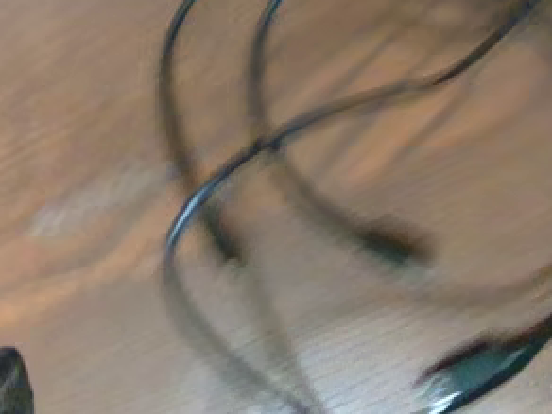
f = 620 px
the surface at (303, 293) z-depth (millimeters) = 294
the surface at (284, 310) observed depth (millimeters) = 296
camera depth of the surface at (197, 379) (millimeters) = 305
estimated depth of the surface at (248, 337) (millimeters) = 300
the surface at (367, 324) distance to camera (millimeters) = 286
